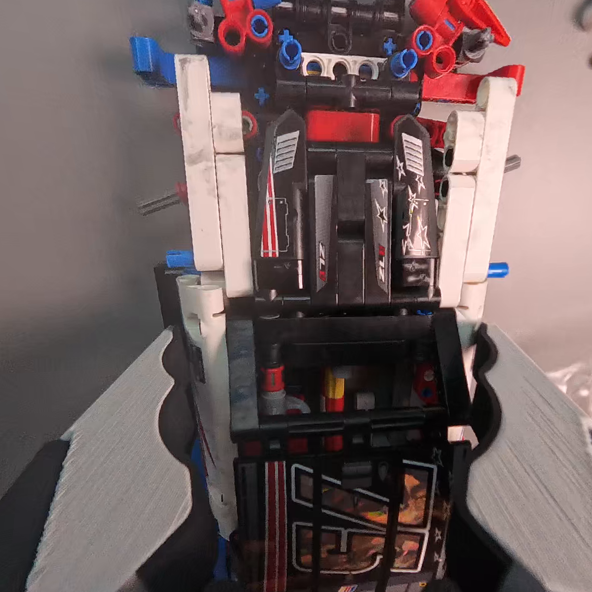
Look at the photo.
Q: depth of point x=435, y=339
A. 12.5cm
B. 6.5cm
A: A
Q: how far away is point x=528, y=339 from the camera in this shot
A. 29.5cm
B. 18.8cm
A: B
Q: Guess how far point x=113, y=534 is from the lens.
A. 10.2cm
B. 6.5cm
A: B
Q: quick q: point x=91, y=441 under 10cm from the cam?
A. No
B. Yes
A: B
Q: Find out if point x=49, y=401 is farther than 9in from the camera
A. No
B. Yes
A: A
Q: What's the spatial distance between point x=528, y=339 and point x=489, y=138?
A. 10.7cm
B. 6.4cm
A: A
